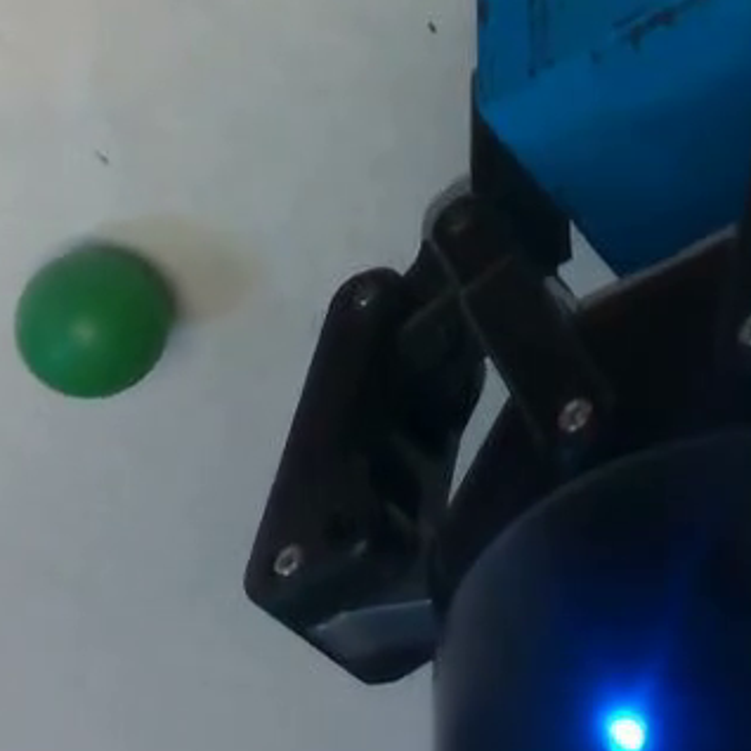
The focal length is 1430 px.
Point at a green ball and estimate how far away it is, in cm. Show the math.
Pixel: (98, 308)
Opposite edges: (37, 377), (149, 265)
Size in the image = sqrt((149 - 37)^2 + (377 - 265)^2) = 158 px
Physical size ≈ 4.4 cm
Depth = focal length * physical size / size in the image = 1430 * 4.4 / 158 = 39.8 cm
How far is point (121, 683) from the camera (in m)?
0.572
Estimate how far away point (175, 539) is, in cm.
51.4
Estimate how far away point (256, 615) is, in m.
0.539
